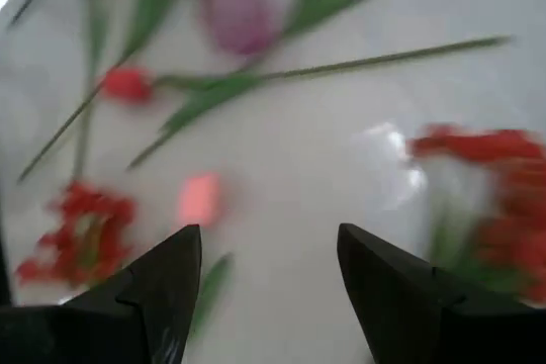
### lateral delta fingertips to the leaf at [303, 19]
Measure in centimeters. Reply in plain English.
The left-right offset of the leaf at [303, 19] with respect to the end effector is 4.3 centimeters right.

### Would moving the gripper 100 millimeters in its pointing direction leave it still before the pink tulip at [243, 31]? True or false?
True

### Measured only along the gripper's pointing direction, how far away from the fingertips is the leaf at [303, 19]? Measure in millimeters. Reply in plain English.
The approach depth from the fingertips to the leaf at [303, 19] is about 212 millimeters.

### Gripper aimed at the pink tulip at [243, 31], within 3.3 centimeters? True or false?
False

